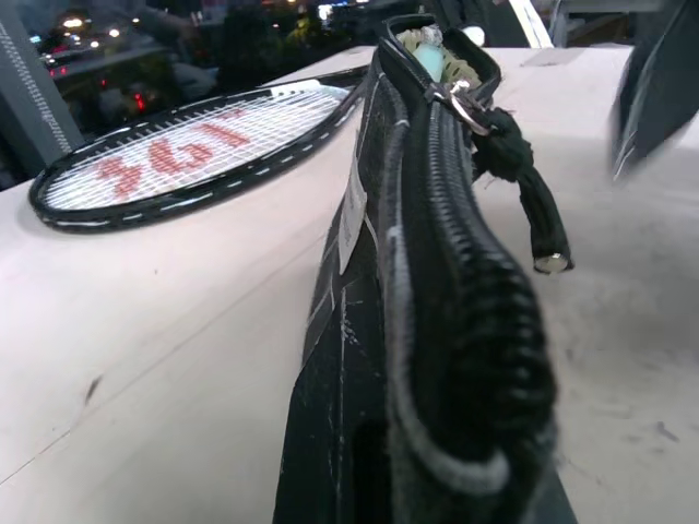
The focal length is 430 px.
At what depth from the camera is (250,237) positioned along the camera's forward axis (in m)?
0.304

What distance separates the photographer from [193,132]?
1.537ft

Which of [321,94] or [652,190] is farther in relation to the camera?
[321,94]

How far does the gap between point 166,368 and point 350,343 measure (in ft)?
0.582

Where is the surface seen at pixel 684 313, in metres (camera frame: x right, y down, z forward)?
(0.147, 0.022, 0.187)

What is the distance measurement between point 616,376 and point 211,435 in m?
0.166

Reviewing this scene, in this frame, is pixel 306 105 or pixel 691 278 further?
pixel 306 105

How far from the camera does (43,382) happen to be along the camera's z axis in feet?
0.721

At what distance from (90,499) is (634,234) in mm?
288

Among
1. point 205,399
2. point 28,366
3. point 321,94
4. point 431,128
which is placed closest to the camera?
point 431,128

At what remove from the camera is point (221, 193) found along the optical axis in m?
0.351

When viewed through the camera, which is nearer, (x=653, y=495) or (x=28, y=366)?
(x=653, y=495)

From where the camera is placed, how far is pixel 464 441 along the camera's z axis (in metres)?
0.051

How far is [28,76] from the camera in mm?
580

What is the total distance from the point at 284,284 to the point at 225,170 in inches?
5.70

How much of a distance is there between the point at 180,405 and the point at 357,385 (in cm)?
15.9

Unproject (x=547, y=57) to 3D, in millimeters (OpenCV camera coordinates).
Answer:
(262, -272, 563)

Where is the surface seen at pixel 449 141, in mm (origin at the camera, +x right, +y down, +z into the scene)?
(17, -20, 72)

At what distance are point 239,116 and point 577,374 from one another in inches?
17.38

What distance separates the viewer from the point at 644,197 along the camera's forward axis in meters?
0.262

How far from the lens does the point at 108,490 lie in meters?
0.166

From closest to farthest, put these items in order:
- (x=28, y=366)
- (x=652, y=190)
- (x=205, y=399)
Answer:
(x=205, y=399) → (x=28, y=366) → (x=652, y=190)

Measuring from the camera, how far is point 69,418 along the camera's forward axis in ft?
0.649
